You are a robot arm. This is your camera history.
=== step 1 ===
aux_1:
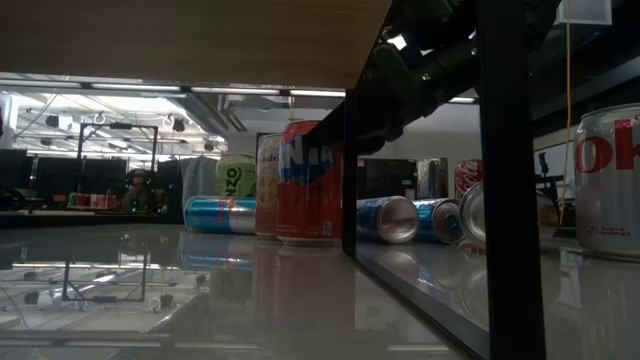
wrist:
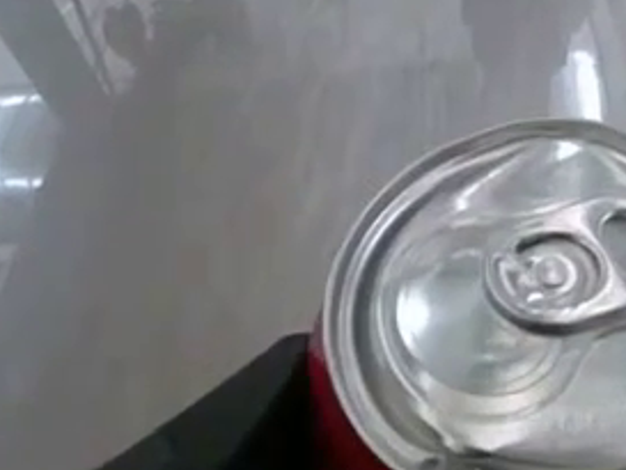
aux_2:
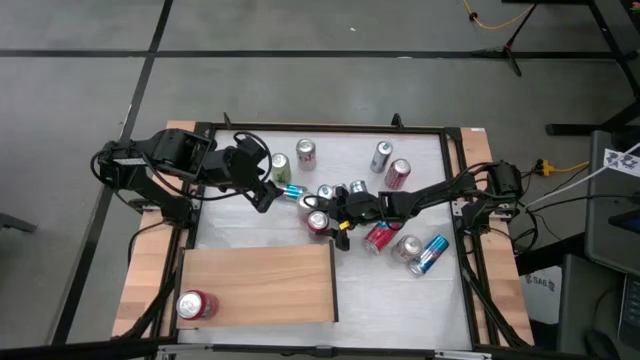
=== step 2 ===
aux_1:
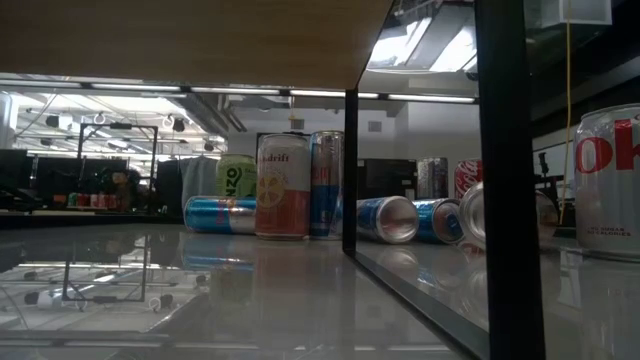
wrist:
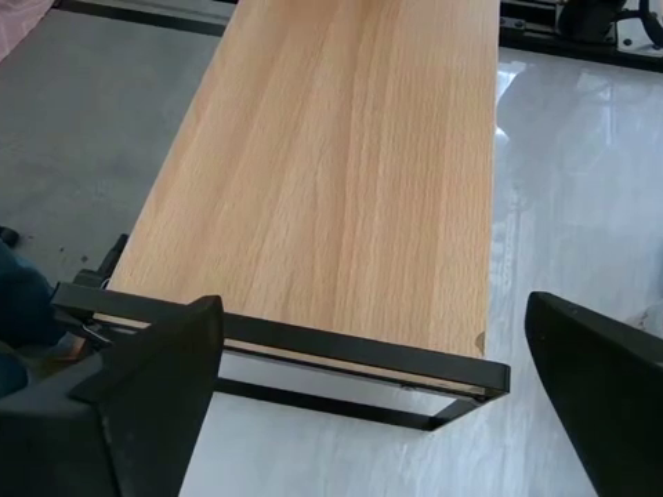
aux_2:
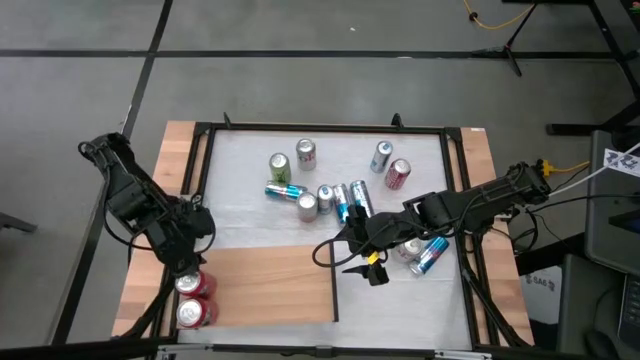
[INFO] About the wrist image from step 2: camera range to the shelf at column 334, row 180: 267mm
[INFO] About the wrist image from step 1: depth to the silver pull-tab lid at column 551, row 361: 79mm
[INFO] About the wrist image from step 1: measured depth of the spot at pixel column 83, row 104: 349mm
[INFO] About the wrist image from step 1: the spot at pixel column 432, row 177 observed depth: 99mm
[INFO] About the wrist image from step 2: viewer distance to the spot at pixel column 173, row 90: 1605mm
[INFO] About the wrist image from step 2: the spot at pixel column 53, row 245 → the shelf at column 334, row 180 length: 1356mm
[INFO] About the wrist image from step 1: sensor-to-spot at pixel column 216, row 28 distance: 367mm
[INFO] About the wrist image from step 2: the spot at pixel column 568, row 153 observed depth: 458mm
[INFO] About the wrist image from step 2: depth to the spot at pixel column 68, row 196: 1410mm
